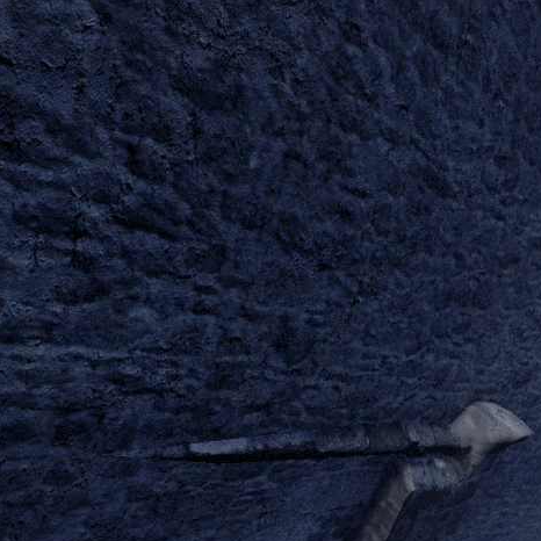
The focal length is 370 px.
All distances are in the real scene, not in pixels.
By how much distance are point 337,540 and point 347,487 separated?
78cm

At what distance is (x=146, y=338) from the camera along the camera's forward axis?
1984 millimetres

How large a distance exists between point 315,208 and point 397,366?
71.8 inches

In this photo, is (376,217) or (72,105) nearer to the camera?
(72,105)

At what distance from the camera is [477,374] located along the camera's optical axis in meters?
4.00

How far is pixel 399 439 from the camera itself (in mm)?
3571

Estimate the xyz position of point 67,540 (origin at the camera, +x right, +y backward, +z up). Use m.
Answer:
(-1.18, -2.17, -1.56)

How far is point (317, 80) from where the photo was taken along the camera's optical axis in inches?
79.0

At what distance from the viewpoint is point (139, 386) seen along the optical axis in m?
2.07

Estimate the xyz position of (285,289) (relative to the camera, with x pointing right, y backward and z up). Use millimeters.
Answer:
(88, -2377, -117)

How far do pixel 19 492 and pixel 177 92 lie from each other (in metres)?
2.16

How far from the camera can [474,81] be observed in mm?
2659

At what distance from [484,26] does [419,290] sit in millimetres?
1945

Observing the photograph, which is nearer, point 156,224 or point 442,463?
point 156,224

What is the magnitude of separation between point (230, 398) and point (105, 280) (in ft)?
3.87

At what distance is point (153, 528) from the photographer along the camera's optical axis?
249 cm

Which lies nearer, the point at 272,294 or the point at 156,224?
the point at 156,224

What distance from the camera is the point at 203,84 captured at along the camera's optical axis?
1.70 meters

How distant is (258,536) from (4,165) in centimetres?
327

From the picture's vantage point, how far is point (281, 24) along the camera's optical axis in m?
1.80

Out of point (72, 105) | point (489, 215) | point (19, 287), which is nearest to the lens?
point (72, 105)

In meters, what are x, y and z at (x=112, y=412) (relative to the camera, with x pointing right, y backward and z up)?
(-0.88, -2.04, -0.78)

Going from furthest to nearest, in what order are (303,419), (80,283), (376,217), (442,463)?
(442,463) > (303,419) > (376,217) > (80,283)
